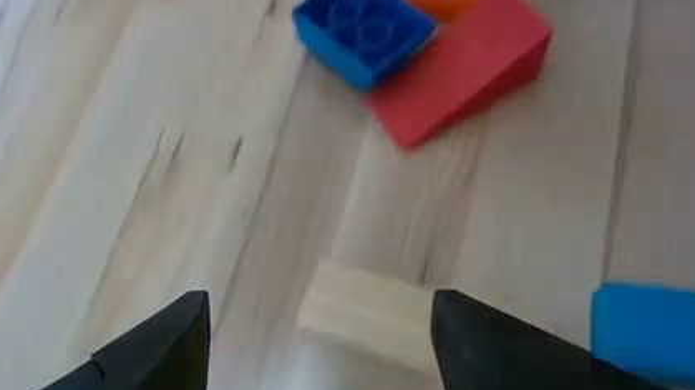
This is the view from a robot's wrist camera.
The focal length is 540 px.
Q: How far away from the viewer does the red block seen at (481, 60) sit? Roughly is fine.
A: ~191 mm
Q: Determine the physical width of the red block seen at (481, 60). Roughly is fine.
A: ~32 mm
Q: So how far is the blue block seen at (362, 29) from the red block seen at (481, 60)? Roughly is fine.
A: ~46 mm
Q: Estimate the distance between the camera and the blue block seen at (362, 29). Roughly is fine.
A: ~205 mm
